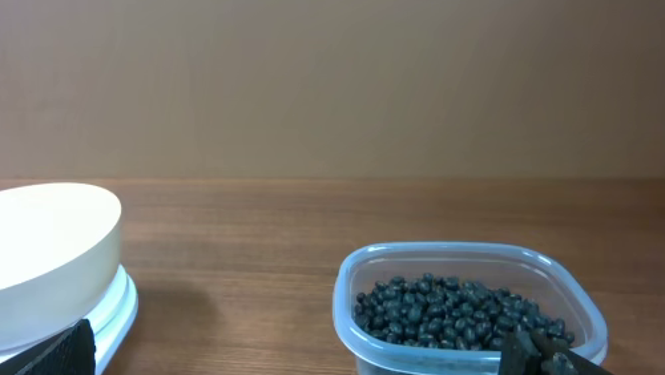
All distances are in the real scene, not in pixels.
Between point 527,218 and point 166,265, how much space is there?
412 mm

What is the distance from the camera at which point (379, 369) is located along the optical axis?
0.259 m

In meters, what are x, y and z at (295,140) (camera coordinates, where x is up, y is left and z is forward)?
(0.067, 0.053, 0.610)

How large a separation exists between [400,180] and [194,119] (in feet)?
1.002

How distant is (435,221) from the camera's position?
516mm

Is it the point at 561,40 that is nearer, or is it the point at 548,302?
the point at 548,302

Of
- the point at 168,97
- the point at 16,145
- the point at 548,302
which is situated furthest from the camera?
the point at 16,145

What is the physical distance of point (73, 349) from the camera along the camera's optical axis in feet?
0.269

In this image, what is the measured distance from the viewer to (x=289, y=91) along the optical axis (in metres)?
0.580

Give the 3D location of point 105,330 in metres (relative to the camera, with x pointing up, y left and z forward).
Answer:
(-0.110, 0.175, 0.319)

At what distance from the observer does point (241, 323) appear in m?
0.363

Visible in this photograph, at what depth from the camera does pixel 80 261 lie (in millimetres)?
278

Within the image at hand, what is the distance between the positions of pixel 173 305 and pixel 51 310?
0.393ft

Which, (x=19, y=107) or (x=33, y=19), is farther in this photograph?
(x=19, y=107)

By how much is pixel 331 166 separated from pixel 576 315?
0.394 meters

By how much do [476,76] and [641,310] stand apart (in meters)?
0.317

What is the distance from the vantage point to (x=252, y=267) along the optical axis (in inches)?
17.13

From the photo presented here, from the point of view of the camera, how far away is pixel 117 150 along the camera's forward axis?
2.061 feet

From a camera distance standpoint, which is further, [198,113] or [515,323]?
[198,113]

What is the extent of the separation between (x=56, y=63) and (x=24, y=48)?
4.7 centimetres

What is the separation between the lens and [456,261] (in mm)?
338

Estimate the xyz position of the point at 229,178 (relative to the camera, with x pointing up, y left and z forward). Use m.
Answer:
(0.013, 0.155, 0.636)

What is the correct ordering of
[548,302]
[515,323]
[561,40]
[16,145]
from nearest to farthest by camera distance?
[515,323] < [548,302] < [561,40] < [16,145]
